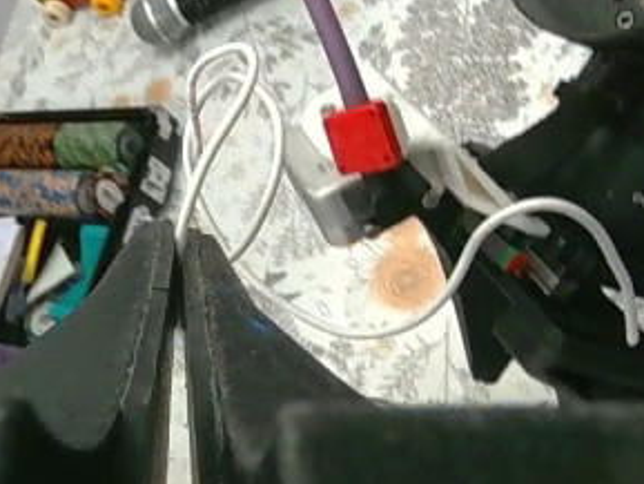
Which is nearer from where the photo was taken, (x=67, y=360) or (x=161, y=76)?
(x=67, y=360)

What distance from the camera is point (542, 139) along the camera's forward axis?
310 millimetres

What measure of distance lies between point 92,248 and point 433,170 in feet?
1.374

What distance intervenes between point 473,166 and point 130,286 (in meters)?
0.192

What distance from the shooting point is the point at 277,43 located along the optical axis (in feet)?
2.247

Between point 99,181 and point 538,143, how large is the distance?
41.8 centimetres

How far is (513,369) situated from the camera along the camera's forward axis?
1.664 feet

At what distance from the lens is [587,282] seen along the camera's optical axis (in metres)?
0.284

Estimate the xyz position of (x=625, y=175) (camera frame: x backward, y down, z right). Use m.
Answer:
(-0.291, -0.022, 0.094)

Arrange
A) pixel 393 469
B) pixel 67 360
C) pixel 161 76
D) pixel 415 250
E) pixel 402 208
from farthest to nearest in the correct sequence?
pixel 161 76
pixel 415 250
pixel 402 208
pixel 67 360
pixel 393 469

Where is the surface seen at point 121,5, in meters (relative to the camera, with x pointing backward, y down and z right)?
(-0.791, -0.222, -0.188)

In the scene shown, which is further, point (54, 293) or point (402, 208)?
point (54, 293)

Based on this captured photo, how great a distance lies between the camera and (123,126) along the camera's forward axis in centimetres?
65.9

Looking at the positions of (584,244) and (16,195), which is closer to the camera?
(584,244)

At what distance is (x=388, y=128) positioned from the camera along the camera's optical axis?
25.0cm

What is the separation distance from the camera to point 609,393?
28.7cm

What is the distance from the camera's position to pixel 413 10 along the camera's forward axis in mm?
643

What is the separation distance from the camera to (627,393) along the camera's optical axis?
288 millimetres

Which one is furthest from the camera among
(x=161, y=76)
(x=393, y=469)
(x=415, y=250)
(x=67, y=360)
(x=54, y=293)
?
(x=161, y=76)

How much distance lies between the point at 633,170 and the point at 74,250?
0.460 metres

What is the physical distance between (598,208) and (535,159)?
0.027 m

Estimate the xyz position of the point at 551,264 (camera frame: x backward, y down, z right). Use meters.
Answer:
(-0.279, 0.006, 0.068)

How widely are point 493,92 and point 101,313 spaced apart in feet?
1.685
